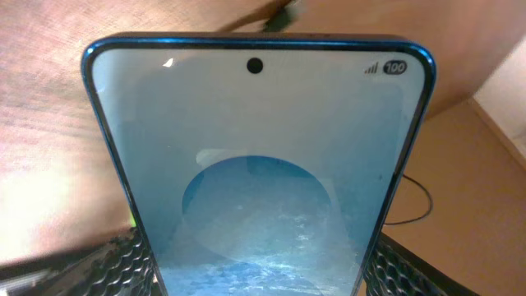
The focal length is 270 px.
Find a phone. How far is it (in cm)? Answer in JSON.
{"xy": [260, 123], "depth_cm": 6.1}
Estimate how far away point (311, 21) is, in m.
0.17
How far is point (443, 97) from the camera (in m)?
0.57
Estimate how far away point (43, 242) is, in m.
0.32
